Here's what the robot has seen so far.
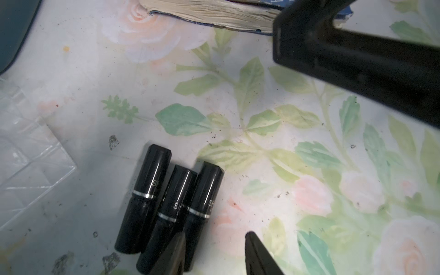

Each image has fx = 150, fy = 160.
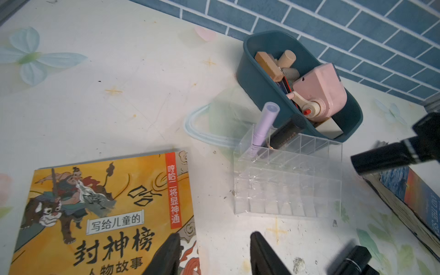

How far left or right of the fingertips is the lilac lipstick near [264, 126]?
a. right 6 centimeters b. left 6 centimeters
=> a.
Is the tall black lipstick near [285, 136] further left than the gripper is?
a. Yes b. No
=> b.
